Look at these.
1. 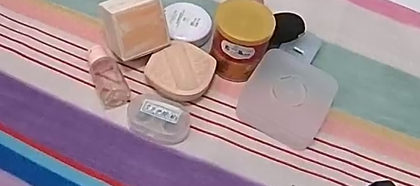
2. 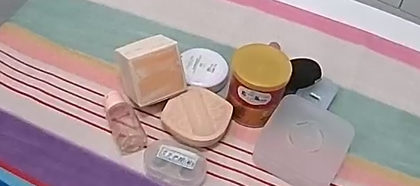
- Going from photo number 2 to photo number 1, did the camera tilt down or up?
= down
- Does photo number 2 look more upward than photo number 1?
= yes
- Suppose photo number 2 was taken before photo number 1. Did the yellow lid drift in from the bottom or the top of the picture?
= the bottom
